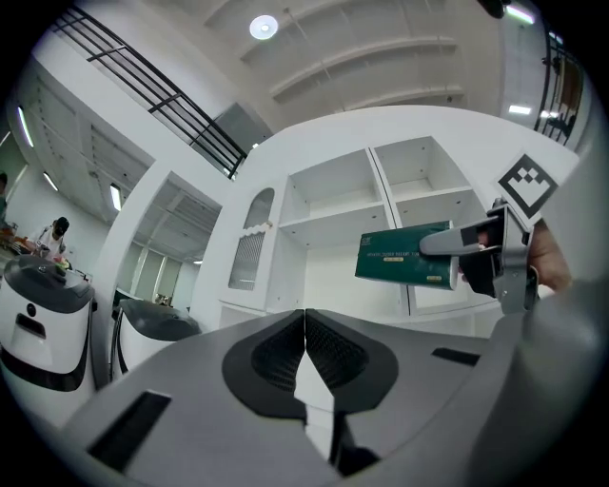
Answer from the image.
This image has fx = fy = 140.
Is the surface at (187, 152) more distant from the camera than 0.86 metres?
Yes
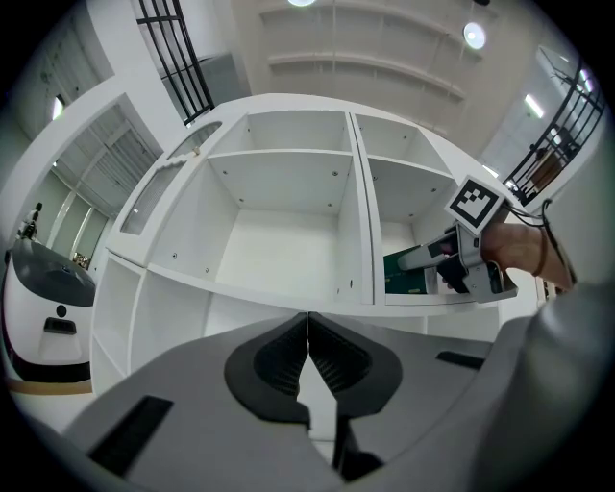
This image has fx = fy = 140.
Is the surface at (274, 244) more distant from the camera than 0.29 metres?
Yes
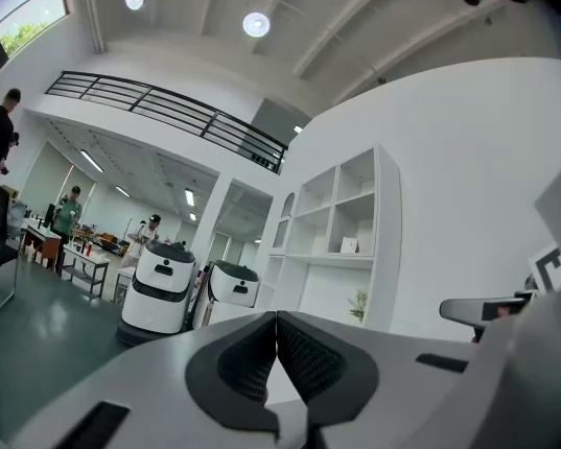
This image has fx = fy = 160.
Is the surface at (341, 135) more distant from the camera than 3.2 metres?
No
